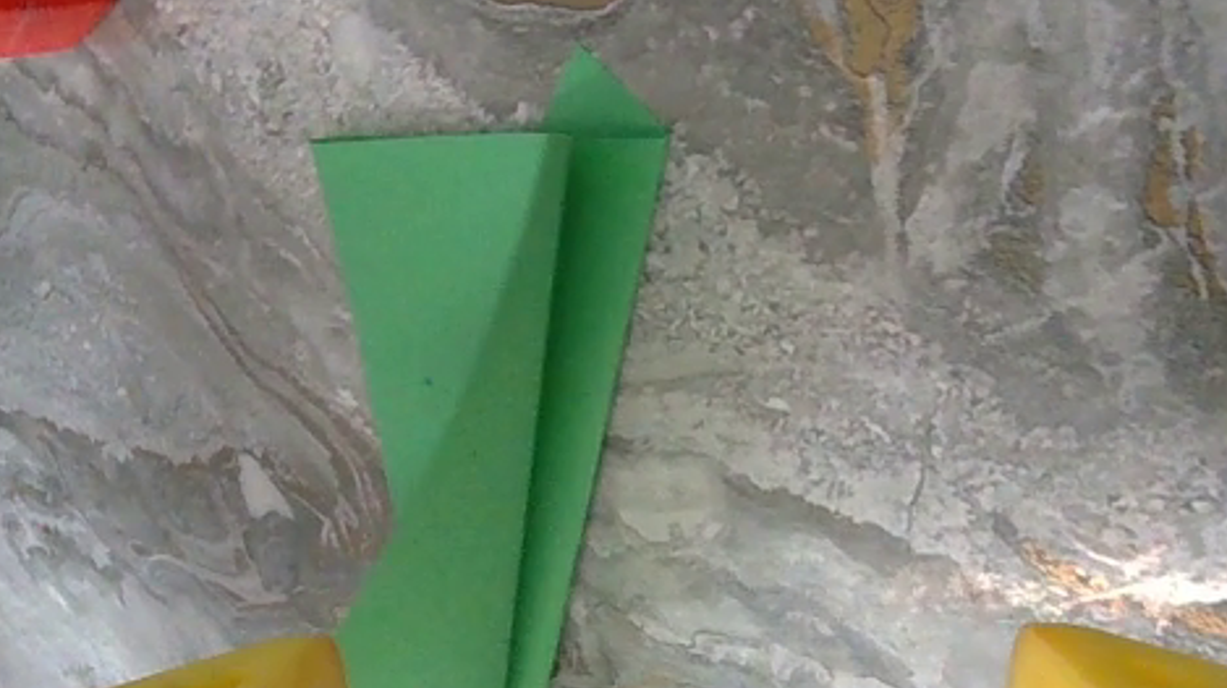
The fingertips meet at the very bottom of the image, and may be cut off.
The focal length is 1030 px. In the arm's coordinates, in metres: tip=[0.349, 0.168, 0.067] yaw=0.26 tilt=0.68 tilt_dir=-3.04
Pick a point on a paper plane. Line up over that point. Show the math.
Paper plane: pixel (485, 453)
Where the gripper would land: (925, 459)
Error right in the image ~ -0.069 m
Error up in the image ~ -0.015 m
Image right, in the arm's axes = (cos(yaw), sin(yaw)) = (cos(0.26), sin(0.26)) = (0.966, 0.257)
Image up, in the arm's axes = (-sin(yaw), cos(yaw)) = (-0.257, 0.966)
Move = error right * image right + error up * image up = -0.069 * (0.966, 0.257) + (-0.015) * (-0.257, 0.966) = (-0.063, -0.032) m
New position = tip + move = (0.349, 0.168) + (-0.063, -0.032) = (0.286, 0.136) m
Distance to move = sqrt((-0.063)**2 + (-0.032)**2) = 0.071 m
Already lined up (within 0.02 m)? 0.071 >= 0.02, so no
